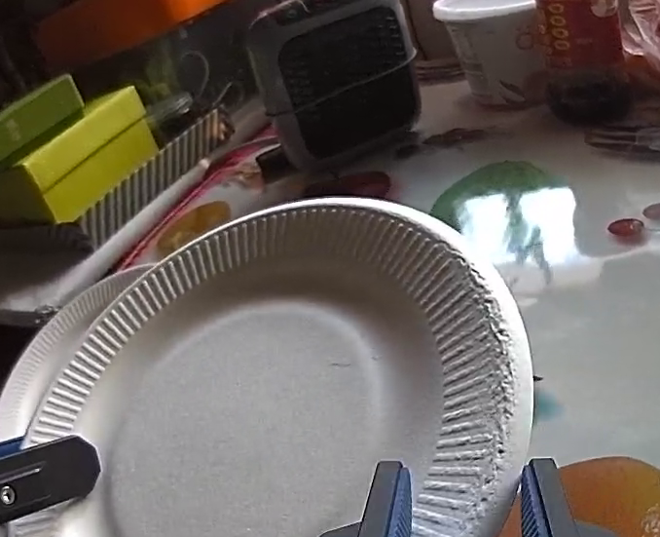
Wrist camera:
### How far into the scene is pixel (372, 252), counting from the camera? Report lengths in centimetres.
Roughly 18.5 centimetres.

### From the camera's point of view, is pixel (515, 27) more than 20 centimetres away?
Yes.

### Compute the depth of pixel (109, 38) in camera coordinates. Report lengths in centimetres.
Pixel (109, 38) sits about 65.4 centimetres away.

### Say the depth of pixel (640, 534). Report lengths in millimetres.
The camera is 157 millimetres from pixel (640, 534).

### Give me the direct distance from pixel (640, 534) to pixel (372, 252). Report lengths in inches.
~4.9 inches

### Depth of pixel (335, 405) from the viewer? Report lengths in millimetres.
The camera is 161 millimetres from pixel (335, 405).

